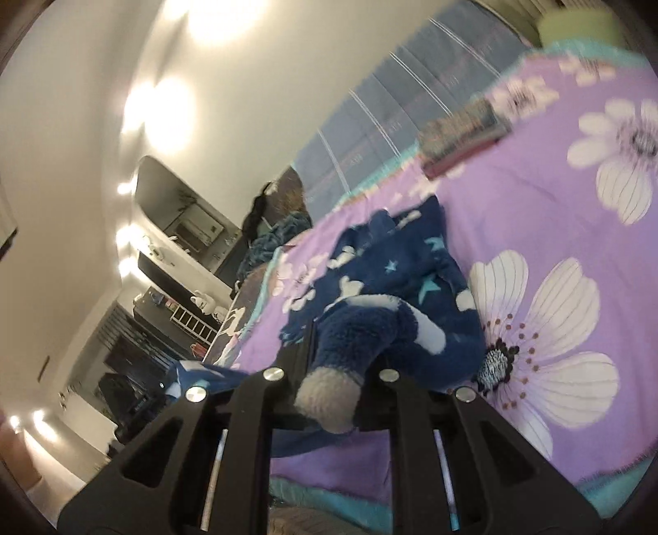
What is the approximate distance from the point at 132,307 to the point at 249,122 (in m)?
4.479

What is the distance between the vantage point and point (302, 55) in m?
1.129

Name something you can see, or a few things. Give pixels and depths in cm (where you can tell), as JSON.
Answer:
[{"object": "garment", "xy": [395, 268], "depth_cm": 38.1}, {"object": "navy fleece", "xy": [362, 329]}, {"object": "bedspread", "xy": [555, 198]}]

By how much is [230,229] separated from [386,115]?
12.056ft

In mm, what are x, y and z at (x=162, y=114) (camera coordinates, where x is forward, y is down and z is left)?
(1568, -1280, 1474)

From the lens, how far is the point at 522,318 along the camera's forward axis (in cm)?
18.8

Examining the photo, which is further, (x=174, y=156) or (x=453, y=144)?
(x=174, y=156)

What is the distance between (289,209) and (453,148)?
130.4 centimetres

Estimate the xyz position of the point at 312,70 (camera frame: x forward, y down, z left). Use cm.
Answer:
(118.4, -112.2, 10.4)

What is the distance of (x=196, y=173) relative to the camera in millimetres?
1934

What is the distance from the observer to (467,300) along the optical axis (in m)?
0.245

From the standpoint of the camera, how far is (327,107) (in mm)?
1306

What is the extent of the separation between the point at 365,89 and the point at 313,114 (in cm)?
41.6

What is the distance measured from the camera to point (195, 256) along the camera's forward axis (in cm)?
362.9

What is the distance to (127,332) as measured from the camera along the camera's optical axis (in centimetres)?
414.9

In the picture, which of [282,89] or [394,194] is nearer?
[394,194]

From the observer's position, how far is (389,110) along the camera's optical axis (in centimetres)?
101.7

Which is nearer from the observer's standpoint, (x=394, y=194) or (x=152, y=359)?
(x=394, y=194)
